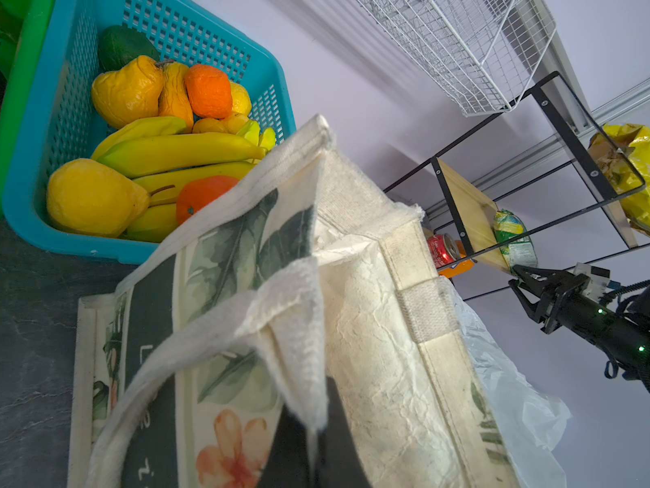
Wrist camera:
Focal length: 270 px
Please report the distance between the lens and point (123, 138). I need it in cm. Roughly 25.4 cm
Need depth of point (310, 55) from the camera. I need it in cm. Roughly 44.5 cm
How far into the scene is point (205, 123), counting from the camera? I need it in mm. Roughly 359 mm
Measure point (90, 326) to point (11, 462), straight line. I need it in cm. Roughly 9.2 cm
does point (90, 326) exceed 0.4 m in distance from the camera No
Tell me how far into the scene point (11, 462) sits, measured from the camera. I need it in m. Roughly 0.182 m
